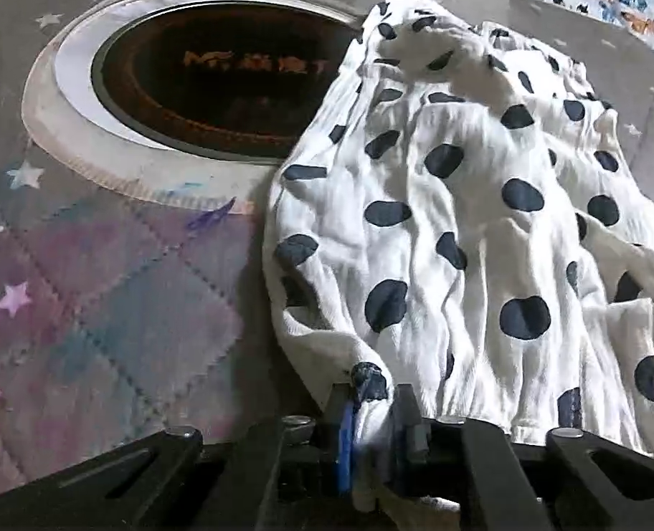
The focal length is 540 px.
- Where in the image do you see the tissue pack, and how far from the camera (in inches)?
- not found
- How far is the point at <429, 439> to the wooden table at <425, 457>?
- not found
- At which pixel can you see the polka-dot garment, and how far away, in inches?
- <484, 223>, 8.5 in
